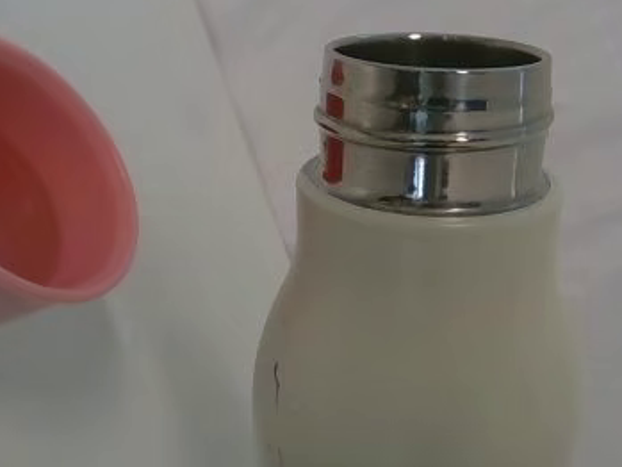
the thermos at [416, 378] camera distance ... 11.4 cm
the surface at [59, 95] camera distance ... 19.2 cm
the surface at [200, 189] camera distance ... 40.7 cm
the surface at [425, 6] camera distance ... 42.6 cm
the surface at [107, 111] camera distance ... 36.1 cm
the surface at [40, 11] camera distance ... 34.6 cm
